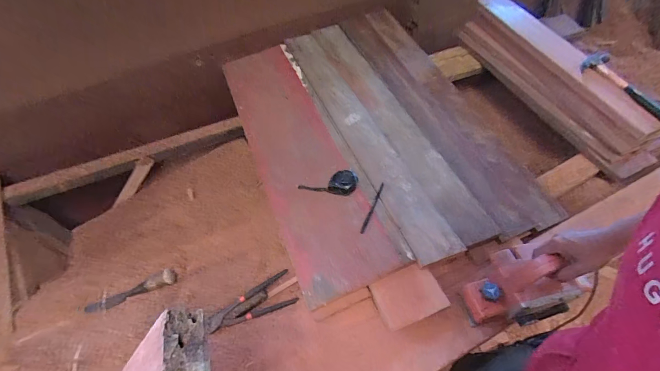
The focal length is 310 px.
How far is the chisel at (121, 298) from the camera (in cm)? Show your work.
Edge pixels: (85, 312), (175, 271)
True size ≈ 25.8 cm
Size in the image = √((175 - 85)² + (312 - 271)²) = 99 px
Distance = focal length · true size / size in the image = 310 · 25.8 / 99 = 80.8 cm
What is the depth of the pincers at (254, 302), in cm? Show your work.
Edge pixels: (208, 333), (294, 276)
True size ≈ 24.2 cm
Size in the image = √((294 - 208)² + (333 - 276)²) = 103 px
Distance = focal length · true size / size in the image = 310 · 24.2 / 103 = 72.8 cm
